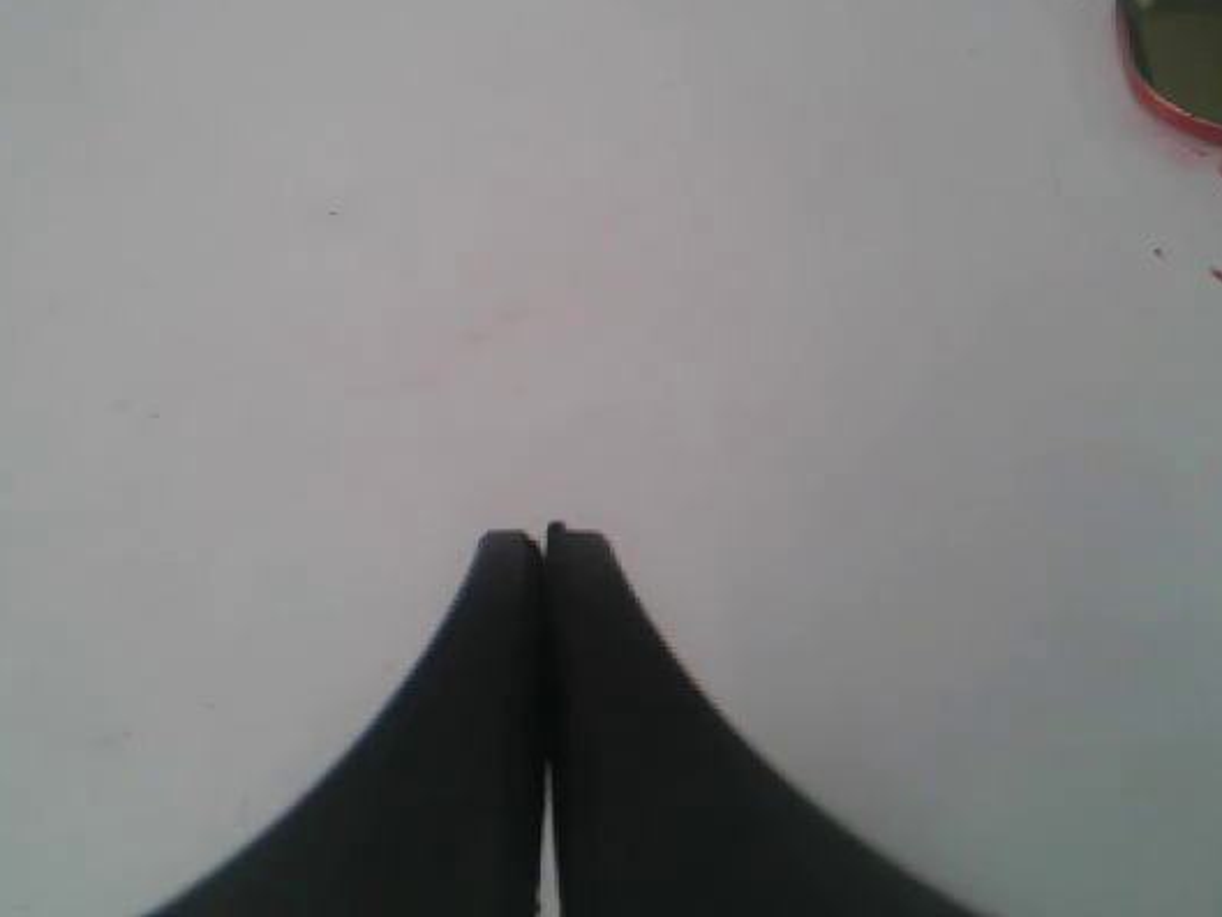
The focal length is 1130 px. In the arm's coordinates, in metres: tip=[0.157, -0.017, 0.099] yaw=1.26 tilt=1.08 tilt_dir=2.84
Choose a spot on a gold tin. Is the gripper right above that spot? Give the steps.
Gold tin: pixel (1200, 35)
Where the gripper would land: below the picture
Offset right in the picture ≈ 0.212 m
Offset up in the picture ≈ 0.255 m
Picture right, in the arm's axes = (cos(yaw), sin(yaw)) = (cos(1.26), sin(1.26)) = (0.306, 0.952)
Picture up, in the arm's axes = (-sin(yaw), cos(yaw)) = (-0.952, 0.306)
Move = offset right * picture right + offset up * picture up = 0.212 * (0.306, 0.952) + 0.255 * (-0.952, 0.306) = (-0.178, 0.280) m
New position = tip + move = (0.157, -0.017) + (-0.178, 0.280) = (-0.021, 0.263) m
Distance to move = sqrt((-0.178)^2 + 0.280^2) = 0.332 m
Lined up (within 0.02 m)? 0.332 >= 0.02, so no
